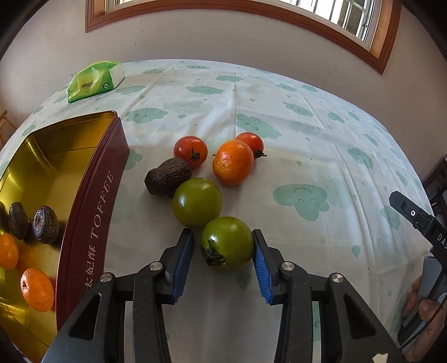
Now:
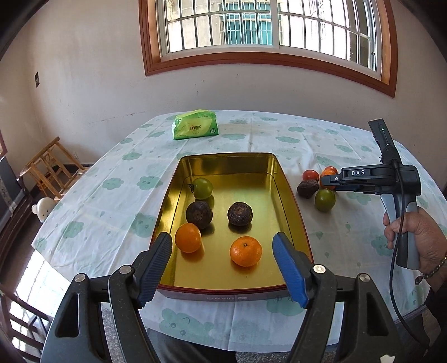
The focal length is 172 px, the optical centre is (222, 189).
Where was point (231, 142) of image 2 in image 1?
[119, 97]
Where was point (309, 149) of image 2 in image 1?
[230, 103]
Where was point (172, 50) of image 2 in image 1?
[119, 3]
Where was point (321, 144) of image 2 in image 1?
[259, 98]
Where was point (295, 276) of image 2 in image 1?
on the gripper
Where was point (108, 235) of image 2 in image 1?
out of view
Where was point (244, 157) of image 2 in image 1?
[81, 123]
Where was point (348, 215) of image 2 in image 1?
hidden
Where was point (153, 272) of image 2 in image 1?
on the gripper
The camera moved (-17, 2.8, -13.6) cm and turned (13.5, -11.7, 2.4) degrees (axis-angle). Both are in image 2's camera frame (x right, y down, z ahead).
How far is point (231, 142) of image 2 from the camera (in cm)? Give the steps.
In image 1: (119, 97)
Lens distortion: too large to triangulate
Depth by eye: about 45.5 cm
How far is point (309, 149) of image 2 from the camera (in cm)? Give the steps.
In image 1: (230, 103)
Lens distortion: too large to triangulate
Depth by eye: about 41.3 cm
